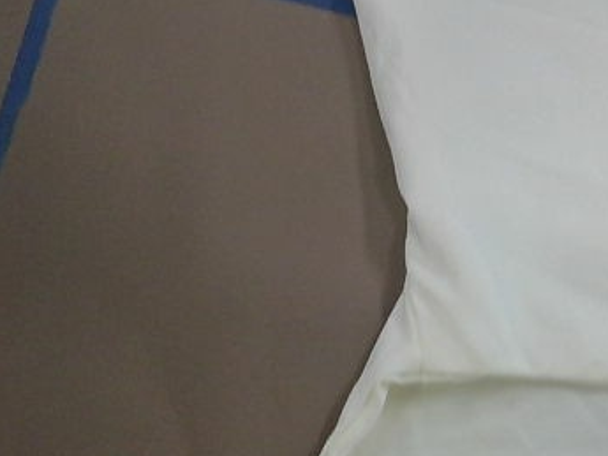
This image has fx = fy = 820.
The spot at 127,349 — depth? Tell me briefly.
The depth is 33.6 cm.
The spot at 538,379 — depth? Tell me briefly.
The depth is 33.2 cm.
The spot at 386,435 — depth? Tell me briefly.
The depth is 32.6 cm.
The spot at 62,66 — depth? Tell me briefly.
The depth is 36.4 cm.
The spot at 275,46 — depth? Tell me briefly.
The depth is 36.6 cm.
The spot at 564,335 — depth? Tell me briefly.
The depth is 33.5 cm.
